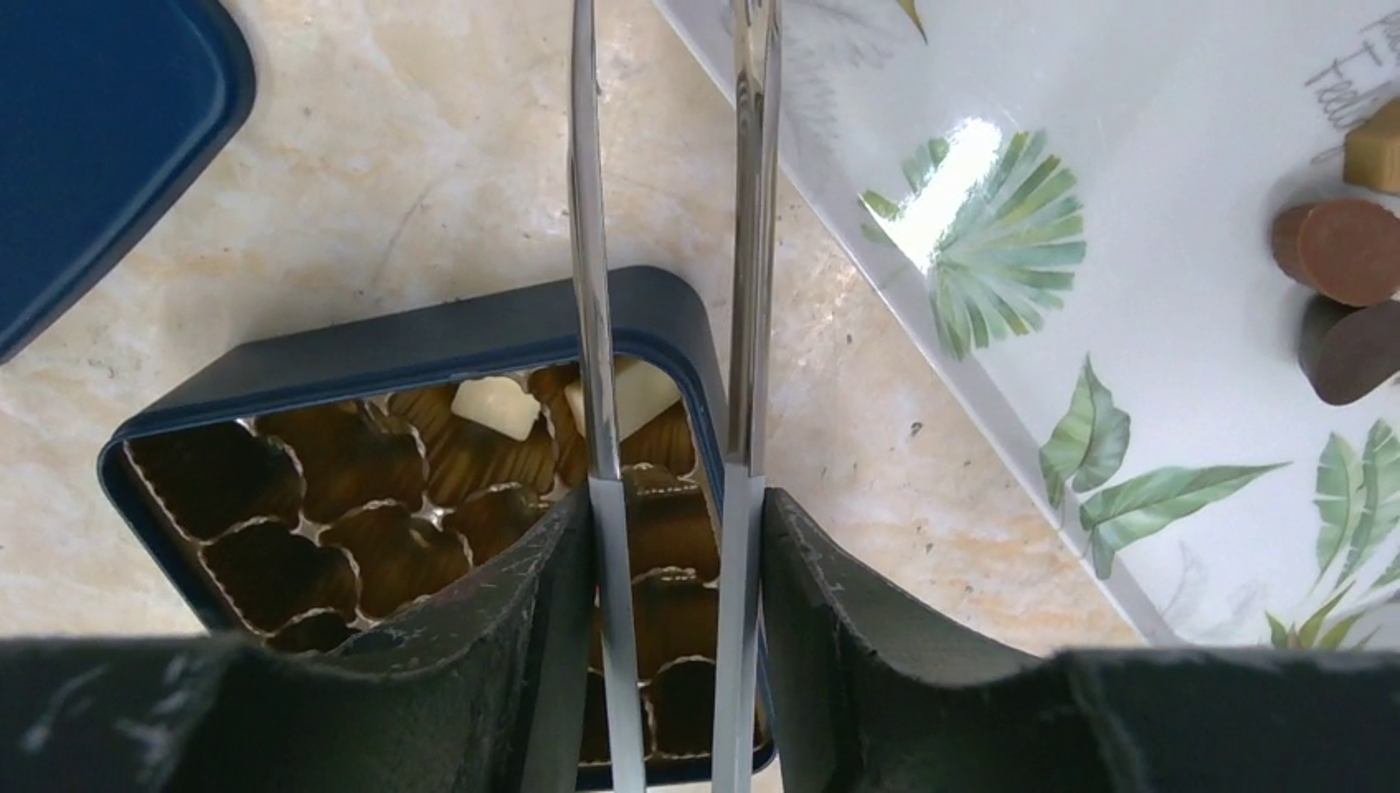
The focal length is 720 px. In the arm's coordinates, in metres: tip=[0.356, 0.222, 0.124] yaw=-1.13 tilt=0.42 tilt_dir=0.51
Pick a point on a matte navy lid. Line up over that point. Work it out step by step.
Matte navy lid: at (124, 73)
Spot straight below the gripper: (690, 401)
Error right in the picture ≈ -0.165 m
Error up in the picture ≈ 0.078 m
Picture right, in the arm's axes = (cos(yaw), sin(yaw)) = (cos(-1.13), sin(-1.13)) = (0.427, -0.904)
Picture up, in the arm's axes = (-sin(yaw), cos(yaw)) = (0.904, 0.427)
Move = error right × picture right + error up × picture up = -0.165 × (0.427, -0.904) + 0.078 × (0.904, 0.427) = (0.000, 0.182) m
Target = tip + move = (0.356, 0.222) + (0.000, 0.182) = (0.356, 0.404) m
Distance to move = √(0.000² + 0.182²) = 0.182 m
Lined up before the move (within 0.02 m)? 0.182 ≥ 0.02, so no
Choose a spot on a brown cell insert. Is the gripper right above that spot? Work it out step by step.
Brown cell insert: at (220, 478)
Spot straight below the gripper: (690, 401)
Error right in the picture ≈ -0.159 m
Error up in the picture ≈ -0.046 m
Picture right, in the arm's axes = (cos(yaw), sin(yaw)) = (cos(-1.13), sin(-1.13)) = (0.427, -0.904)
Picture up, in the arm's axes = (-sin(yaw), cos(yaw)) = (0.904, 0.427)
Move = error right × picture right + error up × picture up = -0.159 × (0.427, -0.904) + (-0.046) × (0.904, 0.427) = (-0.109, 0.124) m
Target = tip + move = (0.356, 0.222) + (-0.109, 0.124) = (0.247, 0.346) m
Distance to move = √((-0.109)² + 0.124²) = 0.165 m
Lined up (within 0.02 m)? 0.165 ≥ 0.02, so no
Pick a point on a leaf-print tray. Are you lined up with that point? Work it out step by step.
Leaf-print tray: at (1052, 156)
Spot straight below the gripper: (690, 401)
Error right in the picture ≈ 0.103 m
Error up in the picture ≈ 0.059 m
Picture right, in the arm's axes = (cos(yaw), sin(yaw)) = (cos(-1.13), sin(-1.13)) = (0.427, -0.904)
Picture up, in the arm's axes = (-sin(yaw), cos(yaw)) = (0.904, 0.427)
Move = error right × picture right + error up × picture up = 0.103 × (0.427, -0.904) + 0.059 × (0.904, 0.427) = (0.097, -0.068) m
Target = tip + move = (0.356, 0.222) + (0.097, -0.068) = (0.453, 0.154) m
Distance to move = √(0.097² + (-0.068)²) = 0.118 m
Lined up (within 0.02 m)? 0.118 ≥ 0.02, so no
